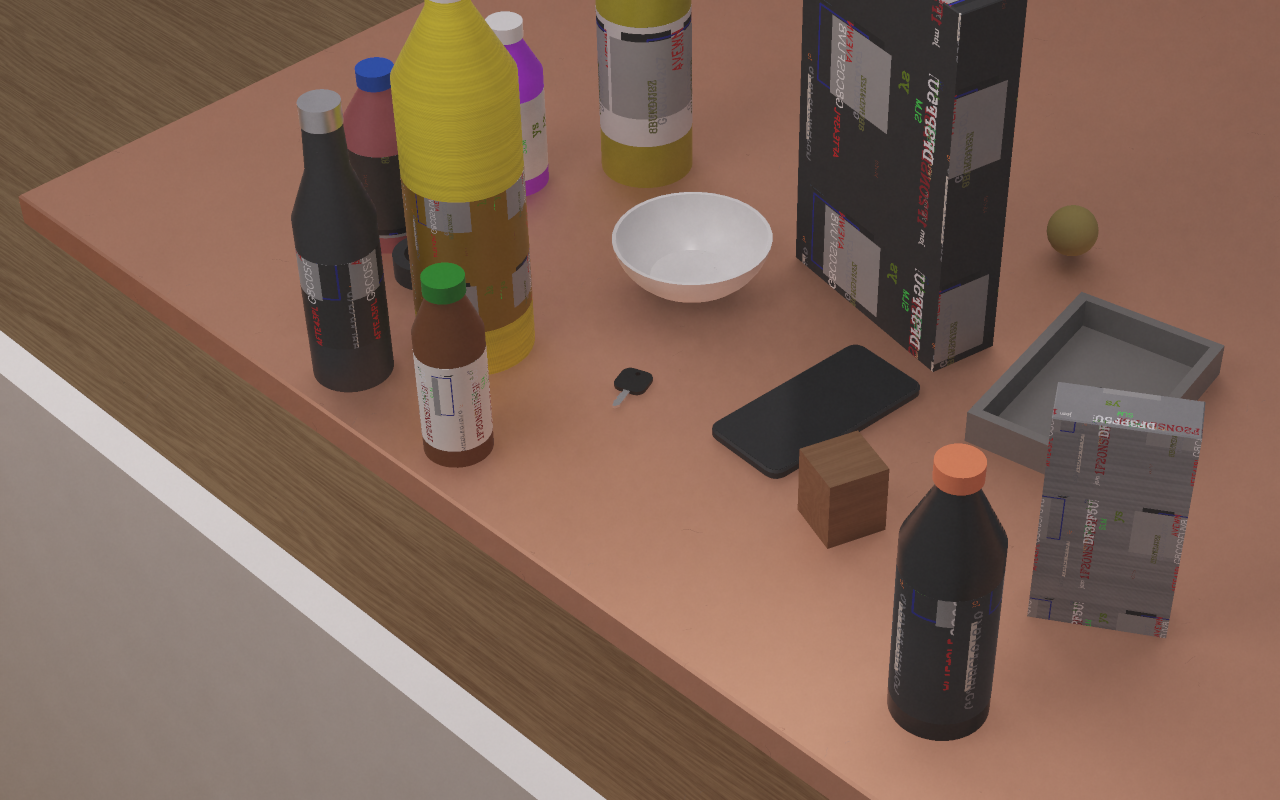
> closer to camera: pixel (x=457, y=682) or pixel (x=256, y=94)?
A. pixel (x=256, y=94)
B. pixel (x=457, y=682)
A.
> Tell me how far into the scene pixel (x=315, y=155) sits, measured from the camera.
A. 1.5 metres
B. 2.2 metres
A.
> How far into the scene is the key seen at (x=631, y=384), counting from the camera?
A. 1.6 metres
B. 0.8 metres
A.
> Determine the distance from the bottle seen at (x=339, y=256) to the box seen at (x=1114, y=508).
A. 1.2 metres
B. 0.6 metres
B.
